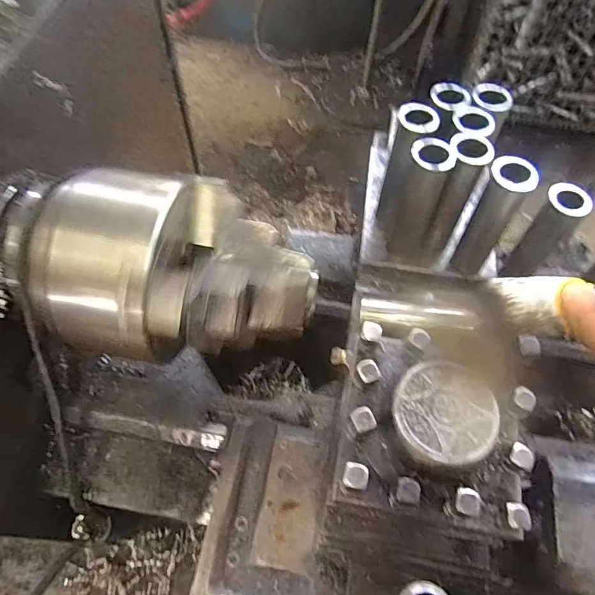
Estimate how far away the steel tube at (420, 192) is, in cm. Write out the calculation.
Edges: (438, 138), (401, 259)
True span ~ 15.5 cm
Span in pixels = sqrt((438 - 401)**2 + (259 - 138)**2) = 127 px
Focal length ~ 460 px
Distance = focal length * true span / span in pixels = 460 * 15.5 / 127 = 56.1 cm
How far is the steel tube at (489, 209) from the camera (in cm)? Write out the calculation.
Edges: (520, 157), (469, 275)
True span ~ 15.7 cm
Span in pixels = sqrt((520 - 469)**2 + (275 - 157)**2) = 129 px
Distance = focal length * true span / span in pixels = 460 * 15.7 / 129 = 56.0 cm
